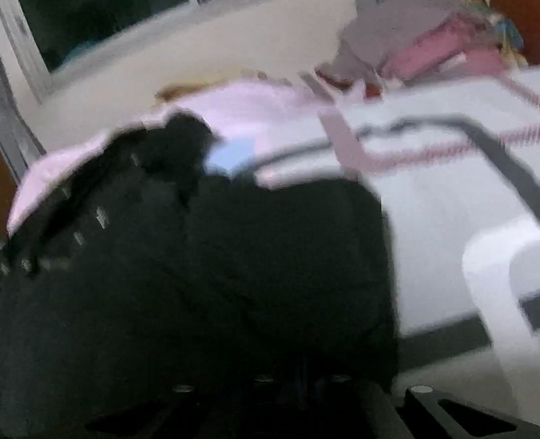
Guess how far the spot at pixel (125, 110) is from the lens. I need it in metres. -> 1.63 m
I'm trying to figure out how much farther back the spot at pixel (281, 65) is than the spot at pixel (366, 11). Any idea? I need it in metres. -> 0.25 m
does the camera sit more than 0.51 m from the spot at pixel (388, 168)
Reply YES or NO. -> NO
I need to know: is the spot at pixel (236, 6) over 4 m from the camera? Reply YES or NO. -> NO
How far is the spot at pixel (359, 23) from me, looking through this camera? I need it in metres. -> 1.34 m
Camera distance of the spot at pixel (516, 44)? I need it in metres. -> 0.94 m
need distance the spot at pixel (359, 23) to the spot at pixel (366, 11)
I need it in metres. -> 0.09 m
